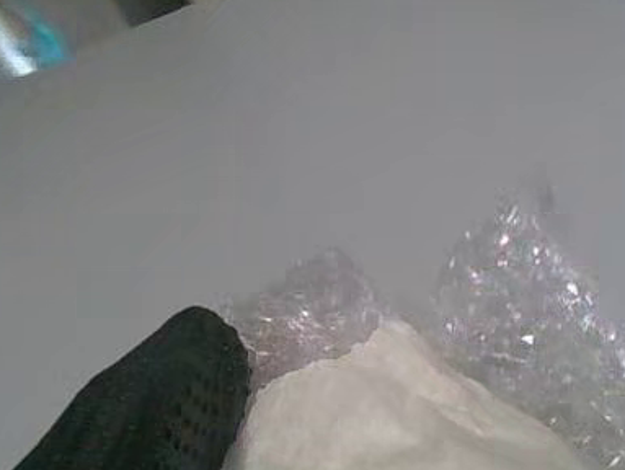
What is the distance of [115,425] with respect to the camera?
6.9 cm

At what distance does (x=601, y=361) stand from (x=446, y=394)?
3.1cm

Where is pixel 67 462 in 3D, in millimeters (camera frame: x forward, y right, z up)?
(65, -23, -22)

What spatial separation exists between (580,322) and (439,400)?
0.122 ft

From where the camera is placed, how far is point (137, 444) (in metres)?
0.068

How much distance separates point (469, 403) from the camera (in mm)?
93

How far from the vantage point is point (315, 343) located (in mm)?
112

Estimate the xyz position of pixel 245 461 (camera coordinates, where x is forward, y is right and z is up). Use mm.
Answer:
(93, -9, -32)

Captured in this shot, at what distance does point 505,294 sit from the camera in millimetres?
122

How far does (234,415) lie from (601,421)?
55 mm

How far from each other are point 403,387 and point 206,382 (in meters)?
0.029

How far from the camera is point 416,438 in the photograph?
0.087 metres

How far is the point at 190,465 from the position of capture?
7.8 centimetres

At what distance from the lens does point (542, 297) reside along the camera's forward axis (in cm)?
12.0

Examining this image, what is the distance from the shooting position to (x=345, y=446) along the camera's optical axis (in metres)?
0.089

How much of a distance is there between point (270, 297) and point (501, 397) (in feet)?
0.151

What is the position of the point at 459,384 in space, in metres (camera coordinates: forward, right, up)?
(0.097, 0.022, -0.023)
